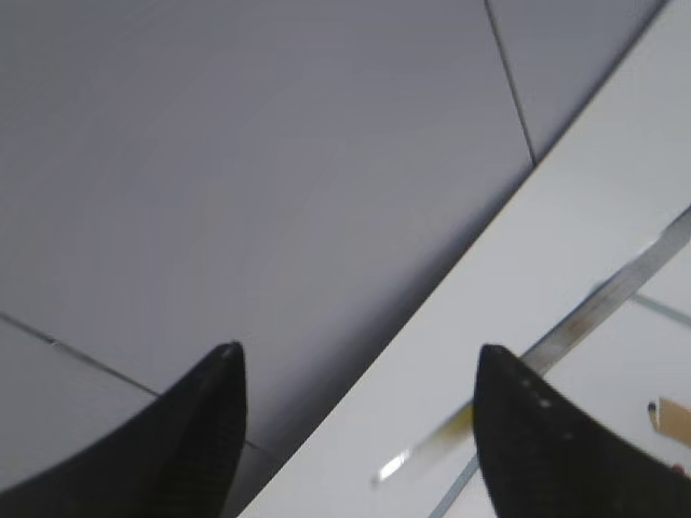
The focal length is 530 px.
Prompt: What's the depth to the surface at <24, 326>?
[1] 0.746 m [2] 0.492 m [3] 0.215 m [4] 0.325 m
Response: 4

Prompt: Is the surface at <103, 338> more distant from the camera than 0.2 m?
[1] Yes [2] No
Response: 1

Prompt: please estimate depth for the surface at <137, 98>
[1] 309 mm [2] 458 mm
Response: 1

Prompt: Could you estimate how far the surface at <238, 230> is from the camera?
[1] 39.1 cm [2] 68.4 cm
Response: 1

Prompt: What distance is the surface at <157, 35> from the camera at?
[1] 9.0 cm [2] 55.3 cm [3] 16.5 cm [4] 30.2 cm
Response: 4

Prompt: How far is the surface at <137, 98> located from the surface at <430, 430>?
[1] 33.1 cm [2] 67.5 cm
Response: 1

